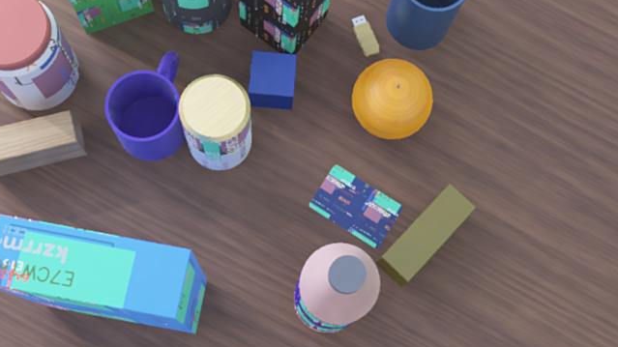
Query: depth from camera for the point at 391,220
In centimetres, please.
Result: 93.9 centimeters or so.
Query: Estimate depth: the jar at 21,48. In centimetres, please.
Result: About 82.4 centimeters from the camera.
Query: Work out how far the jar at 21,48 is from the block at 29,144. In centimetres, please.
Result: Around 10.5 centimeters, point to point.
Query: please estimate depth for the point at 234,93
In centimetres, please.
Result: It's roughly 83.5 centimeters from the lens.
